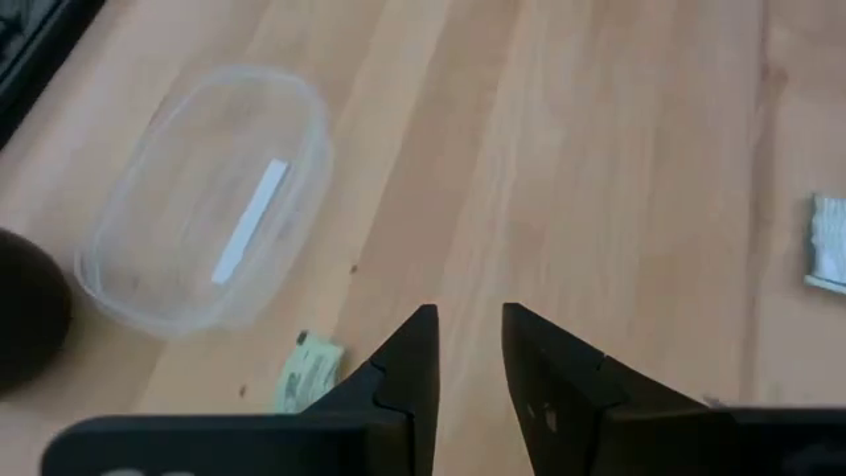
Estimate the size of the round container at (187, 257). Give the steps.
Physical span ≈ 18.7 cm
Opposite edges: (145, 330), (287, 75)
Apparent span = √((287 − 145)² + (330 − 75)²) = 292 px
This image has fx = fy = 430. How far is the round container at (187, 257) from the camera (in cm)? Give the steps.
Distance = focal length × physical span / apparent span = 430 × 18.7 / 292 = 27.5 cm
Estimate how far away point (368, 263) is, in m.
0.236
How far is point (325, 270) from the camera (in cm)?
23.9
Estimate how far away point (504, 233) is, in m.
0.230
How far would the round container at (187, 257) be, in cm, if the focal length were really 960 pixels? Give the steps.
Distance = focal length × physical span / apparent span = 960 × 18.7 / 292 = 61.5 cm
